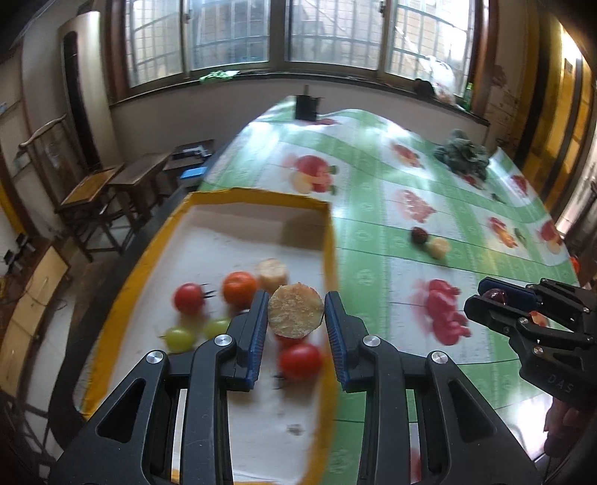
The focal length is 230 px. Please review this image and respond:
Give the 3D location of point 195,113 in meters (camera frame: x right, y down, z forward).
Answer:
(-0.653, -0.849, 1.224)

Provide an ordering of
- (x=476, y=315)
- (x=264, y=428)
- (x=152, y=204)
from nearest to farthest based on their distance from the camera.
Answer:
1. (x=476, y=315)
2. (x=264, y=428)
3. (x=152, y=204)

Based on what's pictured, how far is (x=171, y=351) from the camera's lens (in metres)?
0.165

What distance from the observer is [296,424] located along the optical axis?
0.140 metres

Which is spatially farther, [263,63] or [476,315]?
[263,63]

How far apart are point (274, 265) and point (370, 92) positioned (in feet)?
4.142

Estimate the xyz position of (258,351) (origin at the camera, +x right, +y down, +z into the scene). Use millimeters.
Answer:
(-14, 41, 80)

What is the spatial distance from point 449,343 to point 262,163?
0.359m

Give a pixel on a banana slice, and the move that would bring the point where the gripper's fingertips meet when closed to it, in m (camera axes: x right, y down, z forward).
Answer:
[294,311], offset (0.000, -0.001, -0.018)

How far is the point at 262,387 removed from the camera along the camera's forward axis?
0.162 m

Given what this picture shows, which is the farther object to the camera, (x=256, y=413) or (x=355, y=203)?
(x=355, y=203)

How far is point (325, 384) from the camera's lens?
144 millimetres

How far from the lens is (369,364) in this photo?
0.071 meters

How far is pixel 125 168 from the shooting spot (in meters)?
1.068

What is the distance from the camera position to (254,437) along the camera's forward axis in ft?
0.425

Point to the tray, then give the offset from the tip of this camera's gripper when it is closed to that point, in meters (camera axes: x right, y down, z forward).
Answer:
(330,238), offset (0.036, -0.041, 0.106)

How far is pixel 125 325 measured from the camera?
0.163m

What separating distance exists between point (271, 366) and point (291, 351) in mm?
30

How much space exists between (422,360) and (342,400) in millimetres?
124
